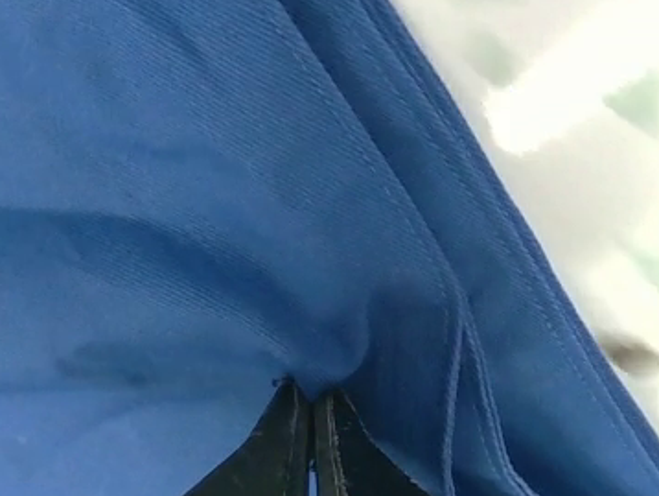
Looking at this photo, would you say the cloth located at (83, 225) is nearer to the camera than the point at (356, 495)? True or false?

False

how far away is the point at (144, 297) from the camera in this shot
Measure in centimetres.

13.3 cm

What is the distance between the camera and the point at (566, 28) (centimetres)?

11.4 cm

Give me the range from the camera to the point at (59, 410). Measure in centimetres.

15.1 cm

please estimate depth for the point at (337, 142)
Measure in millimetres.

122 mm

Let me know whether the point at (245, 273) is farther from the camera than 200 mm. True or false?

False

